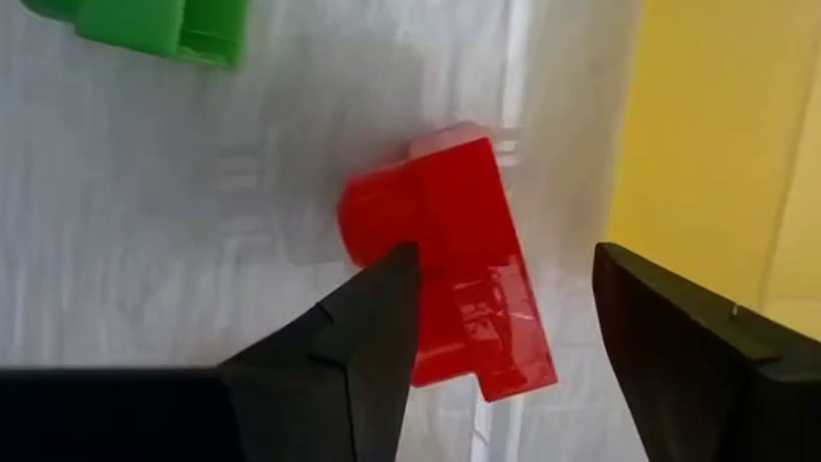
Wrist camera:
Q: Along the approach direction, how far is the red block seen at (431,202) past the fingertips? (in cm) Round it. Just the number.
A: 1
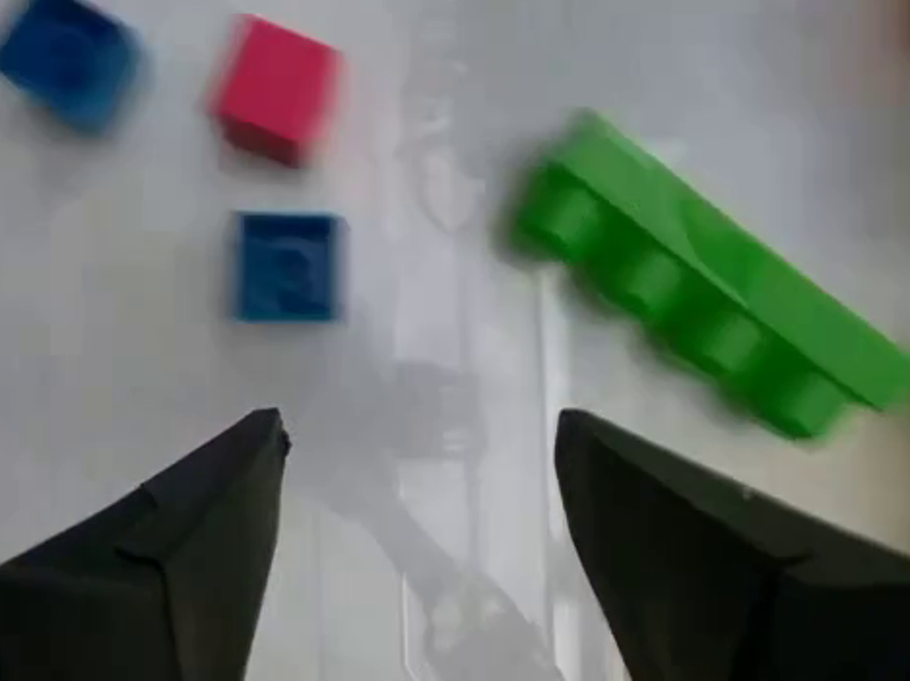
Q: Along the approach direction, how far is the blue block seen at (65,53) past the fingertips? (in cm) Round it. Just the number.
A: 10
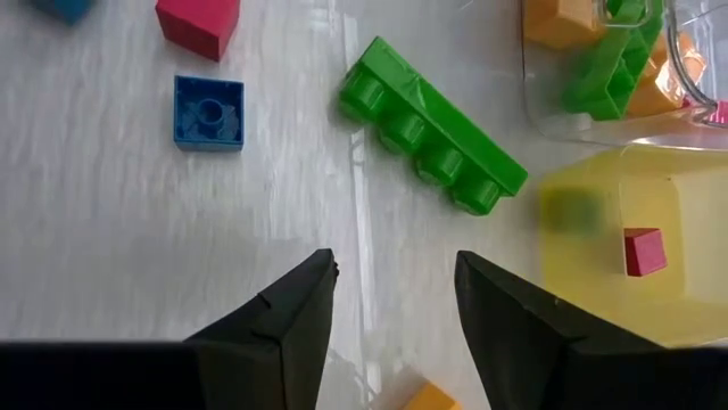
Q: Along the approach direction, how far is the red cube seen at (645,256) past the fingertips? (in cm) Round it. Just the number.
A: 15
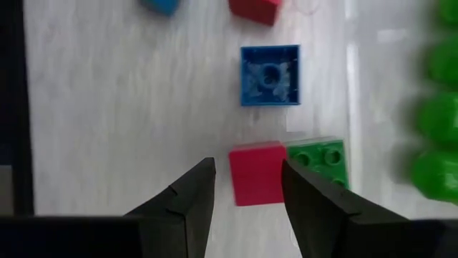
Q: Along the approach direction, how far is the red cube seen at (256,10) past the fingertips? (in cm) Round it. Just the number.
A: 5
